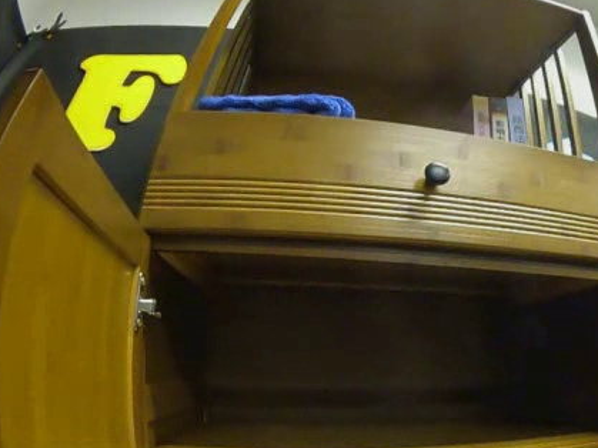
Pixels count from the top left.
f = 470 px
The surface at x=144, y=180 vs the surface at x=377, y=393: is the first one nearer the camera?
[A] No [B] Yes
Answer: [A]
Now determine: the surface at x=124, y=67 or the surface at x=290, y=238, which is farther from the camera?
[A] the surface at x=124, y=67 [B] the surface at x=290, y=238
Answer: [A]
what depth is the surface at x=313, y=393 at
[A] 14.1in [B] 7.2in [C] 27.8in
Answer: [C]
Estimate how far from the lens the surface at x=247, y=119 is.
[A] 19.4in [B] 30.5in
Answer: [A]
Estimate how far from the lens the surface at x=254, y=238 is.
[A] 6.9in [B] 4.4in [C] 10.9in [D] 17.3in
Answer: [D]
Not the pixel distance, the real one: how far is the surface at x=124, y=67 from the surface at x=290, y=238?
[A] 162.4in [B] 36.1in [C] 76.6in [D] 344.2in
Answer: [B]
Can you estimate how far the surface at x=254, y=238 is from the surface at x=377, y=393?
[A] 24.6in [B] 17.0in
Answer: [B]
